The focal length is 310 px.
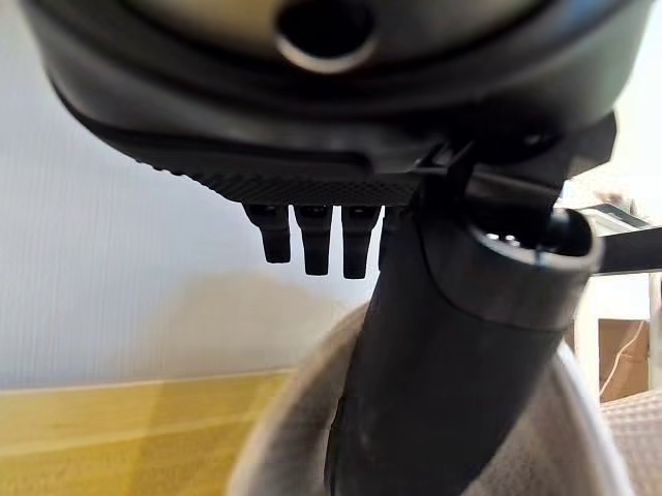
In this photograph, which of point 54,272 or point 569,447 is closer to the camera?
point 569,447

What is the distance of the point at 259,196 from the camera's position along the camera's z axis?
0.261 ft

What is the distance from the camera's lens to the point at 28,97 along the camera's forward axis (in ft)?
0.516

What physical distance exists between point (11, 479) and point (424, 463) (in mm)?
159

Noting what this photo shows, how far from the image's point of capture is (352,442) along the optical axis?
86 millimetres

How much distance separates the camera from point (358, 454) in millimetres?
86

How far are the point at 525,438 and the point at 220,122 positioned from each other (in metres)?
0.110

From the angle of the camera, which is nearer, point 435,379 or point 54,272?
point 435,379

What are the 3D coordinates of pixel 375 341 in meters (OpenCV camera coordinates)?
(0.007, 0.019, 0.075)

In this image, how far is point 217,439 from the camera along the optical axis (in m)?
0.163

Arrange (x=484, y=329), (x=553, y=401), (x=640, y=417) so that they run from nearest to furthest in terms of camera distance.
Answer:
(x=484, y=329) < (x=553, y=401) < (x=640, y=417)

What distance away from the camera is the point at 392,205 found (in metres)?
0.078

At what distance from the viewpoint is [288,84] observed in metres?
0.049

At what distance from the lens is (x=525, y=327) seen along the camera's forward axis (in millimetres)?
61

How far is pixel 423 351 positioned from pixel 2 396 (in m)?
0.183

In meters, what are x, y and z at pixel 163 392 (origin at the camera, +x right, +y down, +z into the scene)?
(-0.095, 0.069, 0.165)

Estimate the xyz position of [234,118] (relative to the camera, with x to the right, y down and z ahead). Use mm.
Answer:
(-19, -24, 54)

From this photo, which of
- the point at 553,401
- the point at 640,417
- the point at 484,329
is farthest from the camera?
the point at 640,417

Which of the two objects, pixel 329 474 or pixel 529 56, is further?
pixel 329 474

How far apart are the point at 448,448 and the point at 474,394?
1.9 centimetres

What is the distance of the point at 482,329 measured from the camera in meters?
0.062

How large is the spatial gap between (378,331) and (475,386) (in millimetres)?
24

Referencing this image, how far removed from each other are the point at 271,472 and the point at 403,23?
10.8 cm
